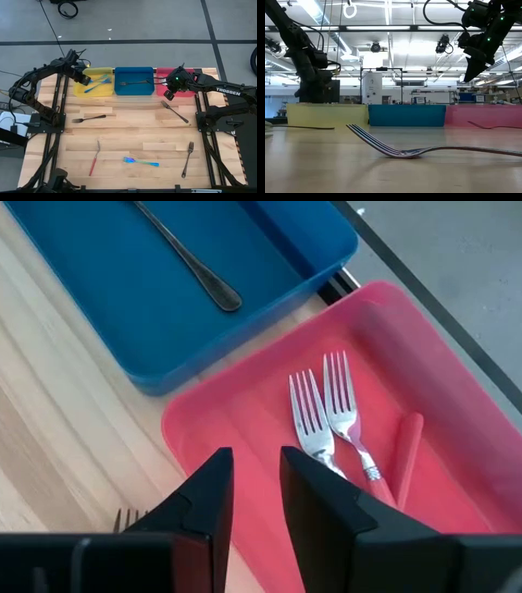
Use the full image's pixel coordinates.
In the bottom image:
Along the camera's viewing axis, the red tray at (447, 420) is 10.6 inches out.
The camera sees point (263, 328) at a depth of 10.9 inches.
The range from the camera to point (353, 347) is 11.5 inches.
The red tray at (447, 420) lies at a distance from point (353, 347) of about 3.4 inches.
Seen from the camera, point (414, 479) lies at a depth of 10.8 inches.
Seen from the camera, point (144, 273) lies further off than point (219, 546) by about 7.8 inches.
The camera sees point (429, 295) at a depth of 58.3 inches.
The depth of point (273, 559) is 9.3 inches.
